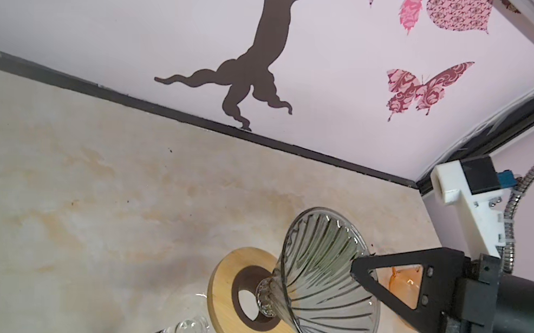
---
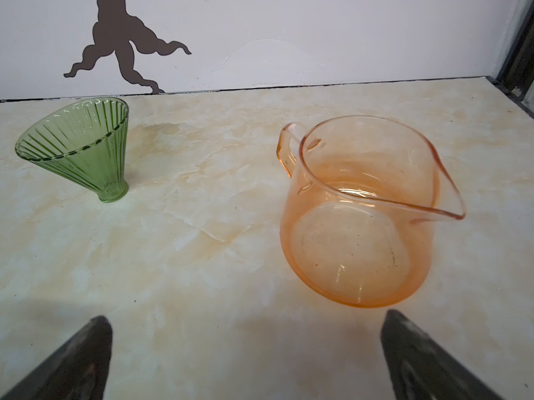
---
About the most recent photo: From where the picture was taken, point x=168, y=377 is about 17.3 cm away.
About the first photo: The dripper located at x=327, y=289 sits 31.4 cm from the camera.
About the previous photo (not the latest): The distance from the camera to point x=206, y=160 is 57.8 cm.
